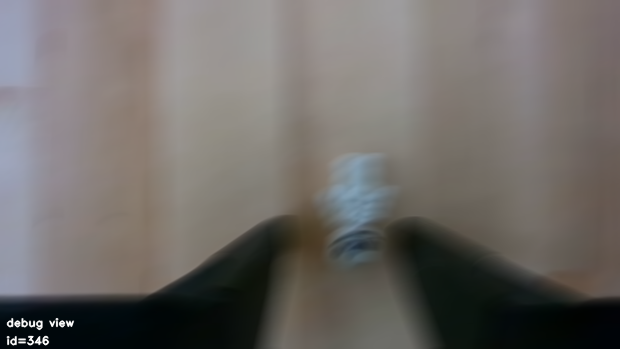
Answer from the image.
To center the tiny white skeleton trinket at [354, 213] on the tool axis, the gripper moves 0.1 in right and 0.4 in up.
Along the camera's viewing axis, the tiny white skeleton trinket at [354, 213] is 3.9 in out.
